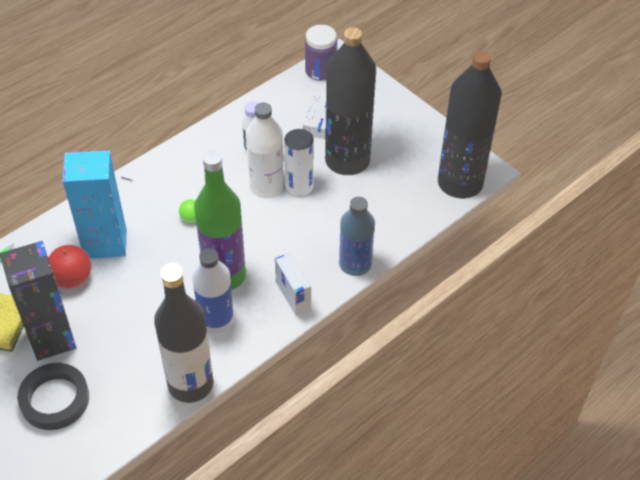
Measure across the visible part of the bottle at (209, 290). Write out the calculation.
True span ~ 5.9 cm
Endpoints: (194, 292), (230, 288)
Span in pixels = sqrt((230 - 194)**2 + (292 - 288)**2) = 36 px
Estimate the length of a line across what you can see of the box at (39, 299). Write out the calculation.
True span ~ 6.7 cm
Endpoints: (16, 307), (59, 294)
Span in pixels = sqrt((59 - 16)**2 + (307 - 294)**2) = 45 px
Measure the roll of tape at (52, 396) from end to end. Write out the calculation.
True span ~ 11.0 cm
Endpoints: (19, 407), (87, 385)
Span in pixels = sqrt((87 - 19)**2 + (407 - 385)**2) = 71 px
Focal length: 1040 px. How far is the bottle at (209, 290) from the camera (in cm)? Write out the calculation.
Distance from the camera = focal length * true span / span in pixels = 1040 * 5.9 / 36 = 170.4 cm
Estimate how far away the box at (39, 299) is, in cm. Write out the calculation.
Distance from the camera = focal length * true span / span in pixels = 1040 * 6.7 / 45 = 154.8 cm
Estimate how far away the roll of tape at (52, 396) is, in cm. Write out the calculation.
Distance from the camera = focal length * true span / span in pixels = 1040 * 11.0 / 71 = 161.1 cm
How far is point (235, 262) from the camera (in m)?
1.756
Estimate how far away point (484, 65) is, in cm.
172.2
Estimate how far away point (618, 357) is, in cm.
245.9
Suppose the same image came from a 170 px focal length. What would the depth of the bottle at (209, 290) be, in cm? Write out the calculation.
Distance from the camera = focal length * true span / span in pixels = 170 * 5.9 / 36 = 27.9 cm
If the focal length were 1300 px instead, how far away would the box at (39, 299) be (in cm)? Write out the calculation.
Distance from the camera = focal length * true span / span in pixels = 1300 * 6.7 / 45 = 193.6 cm
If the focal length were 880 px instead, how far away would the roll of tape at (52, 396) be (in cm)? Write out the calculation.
Distance from the camera = focal length * true span / span in pixels = 880 * 11.0 / 71 = 136.3 cm
